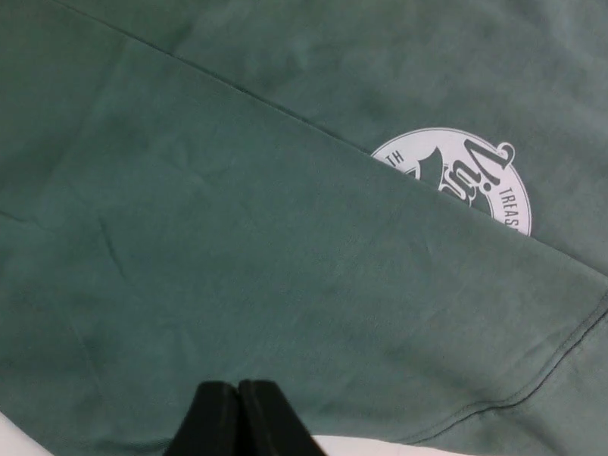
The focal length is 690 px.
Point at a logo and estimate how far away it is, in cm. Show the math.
Pixel: (444, 156)
Endpoints: (450, 195), (479, 137)
Size in pixels = √((479 - 450)² + (195 - 137)²) = 65 px
True size ≈ 3.1 cm
Distance = focal length × true size / size in pixels = 690 × 3.1 / 65 = 32.9 cm
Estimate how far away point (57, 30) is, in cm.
33.4
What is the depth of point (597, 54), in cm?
32.6
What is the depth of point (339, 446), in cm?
31.7
